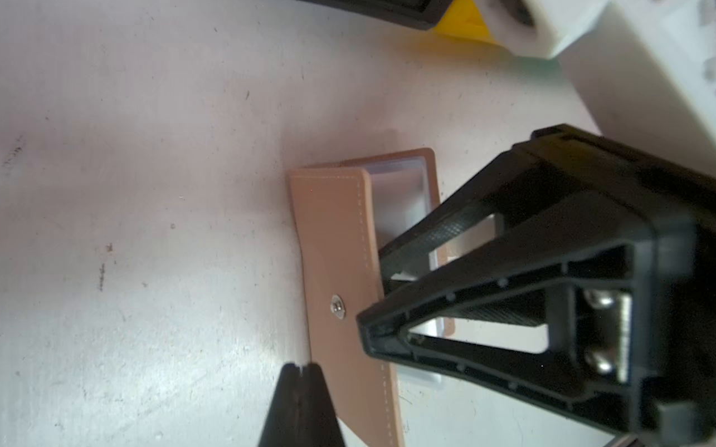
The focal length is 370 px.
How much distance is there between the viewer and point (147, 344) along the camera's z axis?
15.0 centimetres

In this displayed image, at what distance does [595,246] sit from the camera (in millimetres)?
110

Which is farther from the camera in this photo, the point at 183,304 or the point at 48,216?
the point at 183,304

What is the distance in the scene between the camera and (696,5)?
0.10 metres

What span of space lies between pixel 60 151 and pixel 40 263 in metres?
0.04

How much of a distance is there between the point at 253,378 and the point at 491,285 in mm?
119

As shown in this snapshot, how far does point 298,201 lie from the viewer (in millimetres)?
179

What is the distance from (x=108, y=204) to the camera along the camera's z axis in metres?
0.14

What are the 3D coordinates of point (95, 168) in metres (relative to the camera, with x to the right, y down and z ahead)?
(-0.103, -0.020, 0.131)

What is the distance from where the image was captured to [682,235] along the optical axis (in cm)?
10.8

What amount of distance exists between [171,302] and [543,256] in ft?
0.45

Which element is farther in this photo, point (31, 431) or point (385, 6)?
point (385, 6)

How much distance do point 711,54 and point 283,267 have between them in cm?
16.1

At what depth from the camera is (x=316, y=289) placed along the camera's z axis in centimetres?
18.3

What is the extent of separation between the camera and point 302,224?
18.2 cm

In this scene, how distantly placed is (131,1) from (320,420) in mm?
158

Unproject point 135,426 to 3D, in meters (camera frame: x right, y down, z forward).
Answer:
(-0.092, 0.078, 0.151)

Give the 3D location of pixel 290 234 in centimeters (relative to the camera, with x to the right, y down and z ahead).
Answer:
(-3.5, 0.4, 18.7)

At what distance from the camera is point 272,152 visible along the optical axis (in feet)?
0.58

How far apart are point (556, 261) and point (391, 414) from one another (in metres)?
0.08

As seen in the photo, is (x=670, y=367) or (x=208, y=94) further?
(x=208, y=94)
